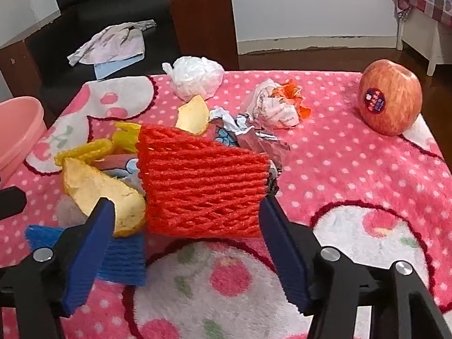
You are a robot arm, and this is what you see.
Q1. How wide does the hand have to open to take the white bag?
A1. Approx. 4.9 centimetres

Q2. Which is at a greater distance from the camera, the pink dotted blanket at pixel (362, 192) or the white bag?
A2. The white bag

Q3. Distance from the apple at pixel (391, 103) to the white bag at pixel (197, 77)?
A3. Approx. 22.5 centimetres

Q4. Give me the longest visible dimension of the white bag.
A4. Approx. 7.0 centimetres

